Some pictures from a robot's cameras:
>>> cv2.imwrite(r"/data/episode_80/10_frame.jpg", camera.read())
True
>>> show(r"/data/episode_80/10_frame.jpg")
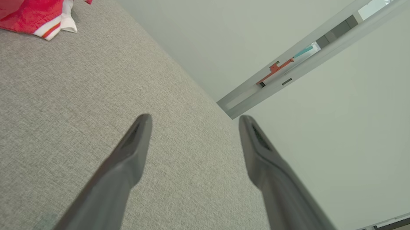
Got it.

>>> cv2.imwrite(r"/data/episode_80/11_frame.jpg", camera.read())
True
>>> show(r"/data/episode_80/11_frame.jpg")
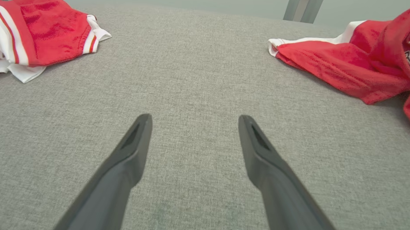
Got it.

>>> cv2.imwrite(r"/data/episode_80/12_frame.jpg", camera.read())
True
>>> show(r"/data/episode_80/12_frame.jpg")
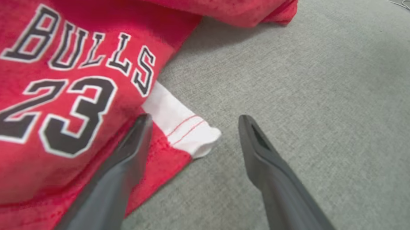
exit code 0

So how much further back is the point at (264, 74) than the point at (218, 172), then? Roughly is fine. approximately 5 centimeters
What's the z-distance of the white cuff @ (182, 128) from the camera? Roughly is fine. approximately 11 centimeters
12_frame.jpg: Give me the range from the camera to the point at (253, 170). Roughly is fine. approximately 9 centimeters
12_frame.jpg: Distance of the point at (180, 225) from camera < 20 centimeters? yes
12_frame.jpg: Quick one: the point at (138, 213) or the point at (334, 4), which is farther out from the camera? the point at (334, 4)
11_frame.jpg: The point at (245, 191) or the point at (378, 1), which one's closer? the point at (245, 191)
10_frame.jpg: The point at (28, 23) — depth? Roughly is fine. approximately 19 centimeters
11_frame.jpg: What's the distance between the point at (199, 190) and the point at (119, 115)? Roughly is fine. approximately 10 centimeters
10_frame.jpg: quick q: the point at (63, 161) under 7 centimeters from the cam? no
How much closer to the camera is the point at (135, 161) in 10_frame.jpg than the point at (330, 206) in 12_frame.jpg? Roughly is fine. 3 centimeters
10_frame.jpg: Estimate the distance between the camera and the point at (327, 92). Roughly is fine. approximately 74 centimeters
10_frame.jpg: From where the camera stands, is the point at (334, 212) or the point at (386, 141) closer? the point at (386, 141)
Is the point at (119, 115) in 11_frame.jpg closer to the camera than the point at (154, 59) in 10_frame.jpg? yes
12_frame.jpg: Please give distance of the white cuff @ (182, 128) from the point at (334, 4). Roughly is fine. approximately 27 centimeters
